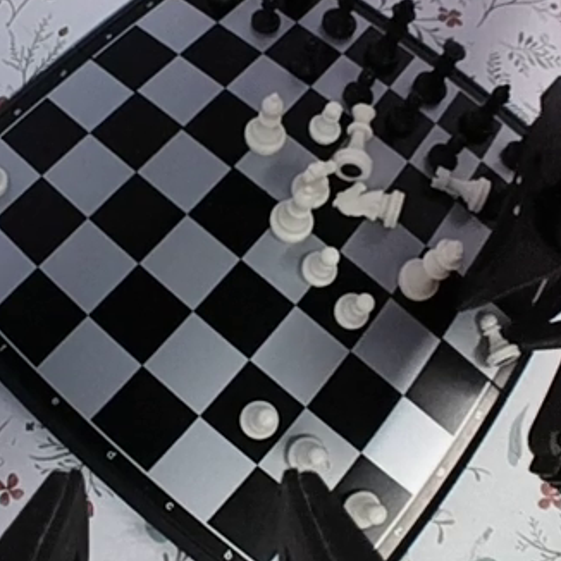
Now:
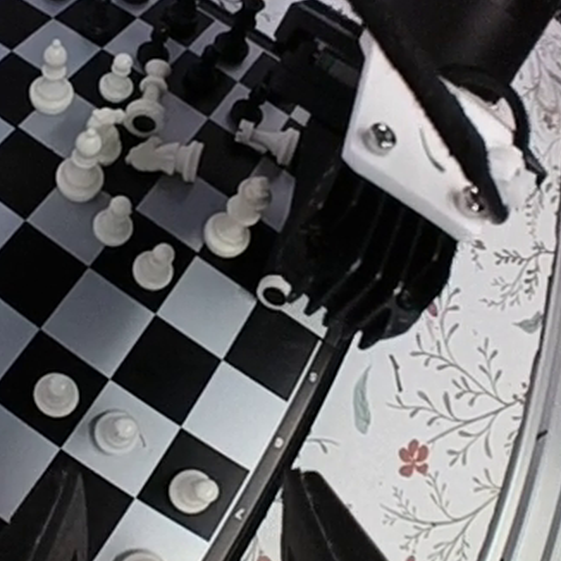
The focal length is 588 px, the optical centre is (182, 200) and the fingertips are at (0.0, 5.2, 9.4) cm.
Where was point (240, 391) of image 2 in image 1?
[414, 424]
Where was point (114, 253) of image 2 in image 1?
[318, 293]
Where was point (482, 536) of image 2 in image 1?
out of view
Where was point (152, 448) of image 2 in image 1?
[334, 470]
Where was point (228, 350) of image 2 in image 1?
[409, 386]
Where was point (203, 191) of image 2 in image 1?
[401, 235]
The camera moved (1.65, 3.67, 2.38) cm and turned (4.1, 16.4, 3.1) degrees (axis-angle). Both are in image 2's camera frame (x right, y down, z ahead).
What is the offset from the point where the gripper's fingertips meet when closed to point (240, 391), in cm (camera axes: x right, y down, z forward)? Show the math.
In image 1: (414, 424)
Lens distortion: too large to triangulate
Depth by eye ≈ 21.7 cm
Right of the camera ≈ 2.2 cm
Down from the camera ≈ 7.3 cm
Offset = (right, down, depth) − fingertips = (2.2, 7.3, 21.7) − (0.0, 5.2, 9.4) = (2.2, 2.1, 12.3) cm
Between the fingers? no
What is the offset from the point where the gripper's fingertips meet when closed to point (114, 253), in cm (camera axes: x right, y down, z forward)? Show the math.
In image 1: (318, 293)
Lens distortion: small
With the camera's turn undone = (318, 293) rotated by (-4.1, -16.4, -3.1) degrees = (154, 331)
Disparity in y = 331 − 253 = 78 px
Pixels from centre = 331 − 200 = 131 px
Depth = (focal length × move down − pixels from centre × move ahead) ÷ disparity = (588 × 3.67 − 131 × 2.38) ÷ 78 = (2157.96 − 311.78) ÷ 78 = 1846.18 ÷ 78 = 23.7 cm
Right of the camera = (x − centre x) × depth ÷ focal length = (114 − 182) × 23.7 ÷ 588 = -2.7 cm
Down from the camera = (y − centre y) × depth ÷ focal length = (253 − 200) × 23.7 ÷ 588 = 2.1 cm
Offset = (right, down, depth) − fingertips = (-2.7, 2.1, 23.7) − (0.0, 5.2, 9.4) = (-2.7, -3.1, 14.3) cm
Between the fingers? no
